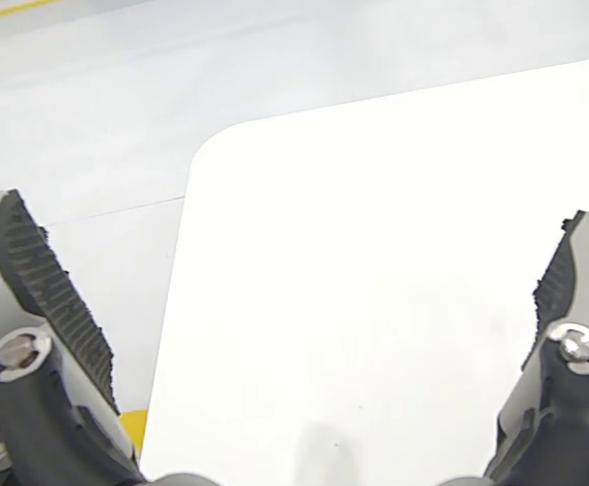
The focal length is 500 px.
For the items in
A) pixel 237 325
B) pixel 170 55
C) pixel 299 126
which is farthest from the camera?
pixel 170 55

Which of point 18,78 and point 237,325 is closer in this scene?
point 237,325

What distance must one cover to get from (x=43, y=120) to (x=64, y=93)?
0.547ft

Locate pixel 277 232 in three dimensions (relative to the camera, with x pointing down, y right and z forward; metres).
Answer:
(-0.008, -0.012, 0.359)

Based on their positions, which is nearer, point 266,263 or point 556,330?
point 556,330

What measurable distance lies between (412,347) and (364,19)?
1711mm

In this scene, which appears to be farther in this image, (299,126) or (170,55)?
(170,55)

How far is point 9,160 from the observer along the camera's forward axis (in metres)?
1.696

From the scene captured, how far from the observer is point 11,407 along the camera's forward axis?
0.247ft

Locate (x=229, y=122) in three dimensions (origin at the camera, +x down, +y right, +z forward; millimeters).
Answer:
(-381, -206, 1542)

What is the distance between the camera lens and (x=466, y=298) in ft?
0.967

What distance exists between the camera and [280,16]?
6.168 feet

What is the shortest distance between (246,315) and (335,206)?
104mm

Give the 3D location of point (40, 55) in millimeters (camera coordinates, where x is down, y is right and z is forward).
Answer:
(-824, -1120, 2135)

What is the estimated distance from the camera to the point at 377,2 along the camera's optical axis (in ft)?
5.870

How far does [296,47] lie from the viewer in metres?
1.720

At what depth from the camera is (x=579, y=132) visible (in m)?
0.353

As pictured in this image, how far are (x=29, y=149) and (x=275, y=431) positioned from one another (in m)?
1.748

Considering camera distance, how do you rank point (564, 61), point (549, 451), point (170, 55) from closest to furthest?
point (549, 451) < point (564, 61) < point (170, 55)

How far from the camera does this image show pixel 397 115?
0.409 meters

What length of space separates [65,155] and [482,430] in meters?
1.668

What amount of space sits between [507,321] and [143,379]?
0.959 meters

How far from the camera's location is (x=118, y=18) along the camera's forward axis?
2.191 metres
